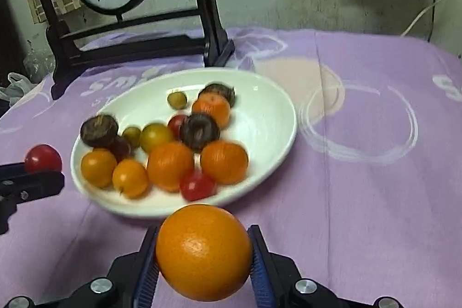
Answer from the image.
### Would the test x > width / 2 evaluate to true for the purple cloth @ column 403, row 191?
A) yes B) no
A) yes

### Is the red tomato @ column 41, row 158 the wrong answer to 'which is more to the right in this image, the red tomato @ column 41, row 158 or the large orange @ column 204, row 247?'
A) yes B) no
A) yes

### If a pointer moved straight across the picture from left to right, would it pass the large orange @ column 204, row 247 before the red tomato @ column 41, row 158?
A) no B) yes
A) no

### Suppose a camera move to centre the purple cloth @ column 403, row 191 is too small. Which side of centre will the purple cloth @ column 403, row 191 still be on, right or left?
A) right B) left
A) right

